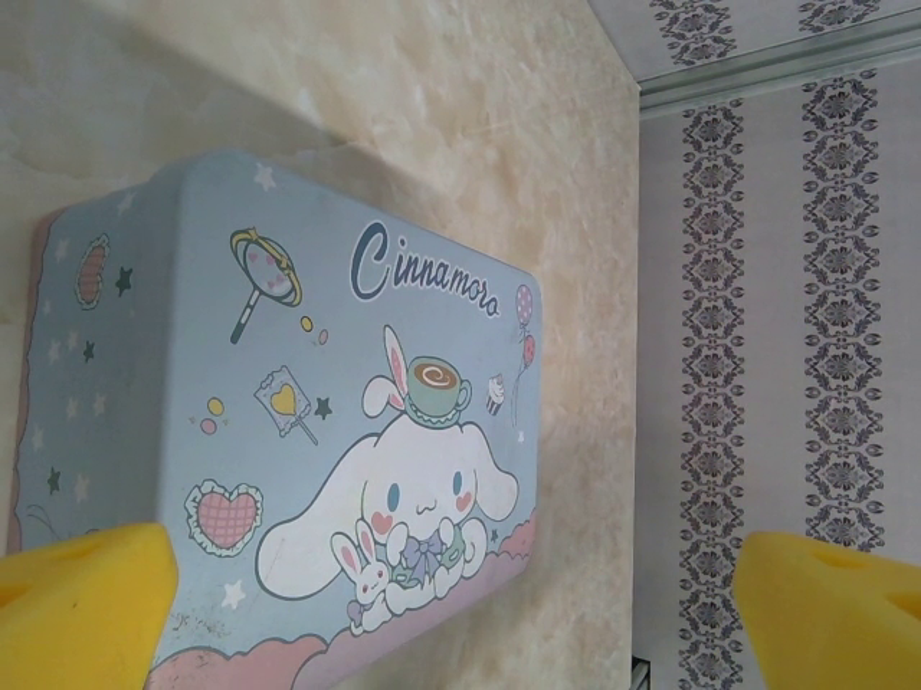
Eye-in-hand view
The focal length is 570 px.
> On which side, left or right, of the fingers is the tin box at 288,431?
Left
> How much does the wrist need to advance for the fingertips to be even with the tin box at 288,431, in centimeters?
4.2 centimeters
